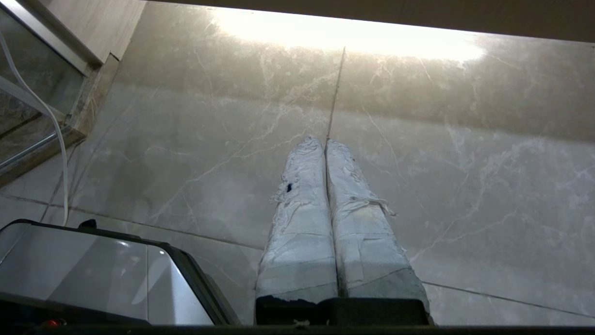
Operator: How far does the camera sit from the surface at [129, 277]? [inches]
Robot: roughly 14.2 in
Operator: If I'm looking through this camera, how far away is the surface at [279, 132]? [inches]
Robot: roughly 25.9 in
Operator: how much further back is the surface at [48, 91] compared to the surface at [175, 315]
[inches]
Robot: roughly 14.7 in
Operator: is the surface at [177, 277] more distant from the lens than the surface at [168, 225]
Write 1 for yes and 0 for no.
Robot: 0
Operator: More than 30 in between the camera and the surface at [219, 242]? Write 1 for yes and 0 for no.
Robot: 0
Operator: Let me check the distance from the surface at [219, 242] to the surface at [168, 225]. [inches]
Robot: roughly 4.3 in
